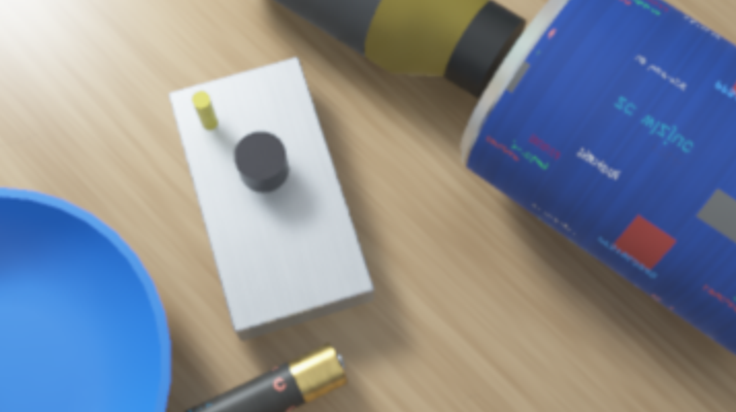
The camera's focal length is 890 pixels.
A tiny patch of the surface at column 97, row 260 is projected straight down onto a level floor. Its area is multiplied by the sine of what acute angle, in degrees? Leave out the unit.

46

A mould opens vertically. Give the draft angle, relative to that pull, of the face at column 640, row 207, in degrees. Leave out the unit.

38

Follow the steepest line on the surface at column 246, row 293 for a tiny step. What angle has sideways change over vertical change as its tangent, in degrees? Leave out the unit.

90

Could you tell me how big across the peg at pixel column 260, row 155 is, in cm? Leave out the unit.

1.7

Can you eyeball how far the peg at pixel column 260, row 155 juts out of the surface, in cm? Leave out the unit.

1.2

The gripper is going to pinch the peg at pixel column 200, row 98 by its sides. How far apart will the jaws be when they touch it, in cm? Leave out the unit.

0.6

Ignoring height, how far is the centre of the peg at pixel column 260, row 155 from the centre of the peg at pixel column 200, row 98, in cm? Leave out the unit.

2.5

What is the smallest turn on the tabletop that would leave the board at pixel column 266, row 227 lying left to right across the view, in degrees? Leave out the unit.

72

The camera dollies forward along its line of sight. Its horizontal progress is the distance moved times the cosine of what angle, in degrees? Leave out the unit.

71

